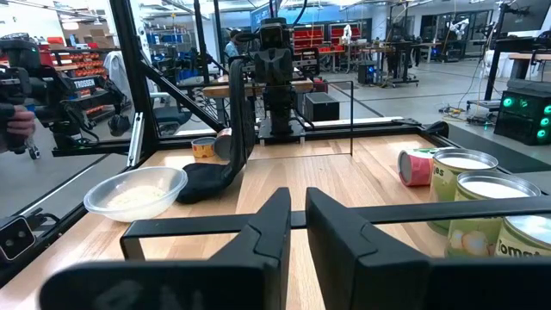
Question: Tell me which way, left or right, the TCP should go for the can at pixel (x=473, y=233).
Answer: Right for the can at pixel (x=473, y=233).

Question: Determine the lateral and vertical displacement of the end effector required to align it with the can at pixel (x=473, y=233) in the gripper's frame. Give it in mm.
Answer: It's 193 millimeters right and 119 millimeters down in the gripper's frame.

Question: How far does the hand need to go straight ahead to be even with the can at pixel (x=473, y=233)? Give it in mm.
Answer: About 140 millimeters along the axis.

